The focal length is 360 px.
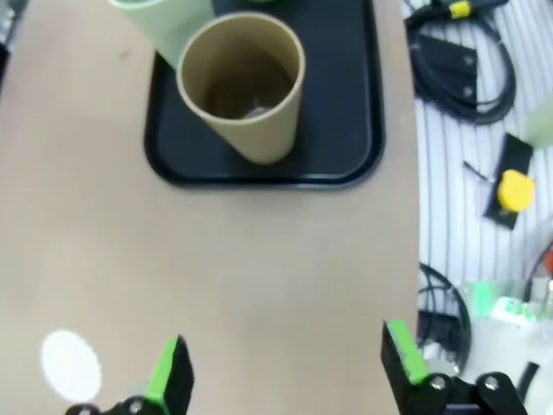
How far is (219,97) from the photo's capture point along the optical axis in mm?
324

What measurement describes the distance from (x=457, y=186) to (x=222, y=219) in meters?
0.364

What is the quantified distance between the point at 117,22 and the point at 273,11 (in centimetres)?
21.7

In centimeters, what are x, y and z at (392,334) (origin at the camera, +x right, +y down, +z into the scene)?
(4.2, 4.6, 11.9)

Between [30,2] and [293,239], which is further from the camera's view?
[30,2]

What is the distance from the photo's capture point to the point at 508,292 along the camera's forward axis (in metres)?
0.451

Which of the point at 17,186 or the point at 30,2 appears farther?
the point at 30,2

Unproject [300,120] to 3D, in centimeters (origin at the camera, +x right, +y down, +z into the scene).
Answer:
(2.7, -9.4, 38.1)

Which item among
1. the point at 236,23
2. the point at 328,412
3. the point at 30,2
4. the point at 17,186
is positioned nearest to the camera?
the point at 236,23

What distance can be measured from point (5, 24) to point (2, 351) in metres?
2.066

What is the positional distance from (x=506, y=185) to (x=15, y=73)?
779 millimetres

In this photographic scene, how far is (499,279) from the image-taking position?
0.475 metres

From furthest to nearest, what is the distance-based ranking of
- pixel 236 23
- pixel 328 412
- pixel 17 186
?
pixel 17 186 → pixel 328 412 → pixel 236 23

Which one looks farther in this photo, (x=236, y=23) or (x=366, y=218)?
(x=366, y=218)

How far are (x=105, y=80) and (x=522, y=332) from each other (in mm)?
629

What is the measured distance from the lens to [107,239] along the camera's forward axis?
38.3 cm

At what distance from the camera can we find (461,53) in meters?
0.512

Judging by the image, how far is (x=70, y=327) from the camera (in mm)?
375

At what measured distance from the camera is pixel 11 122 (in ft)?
1.357

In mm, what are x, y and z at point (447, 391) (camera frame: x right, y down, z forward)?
(49, 52, 83)

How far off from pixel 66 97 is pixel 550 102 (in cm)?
69.5

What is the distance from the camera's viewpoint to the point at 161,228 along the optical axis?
380 millimetres

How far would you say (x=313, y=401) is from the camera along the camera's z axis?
348 millimetres
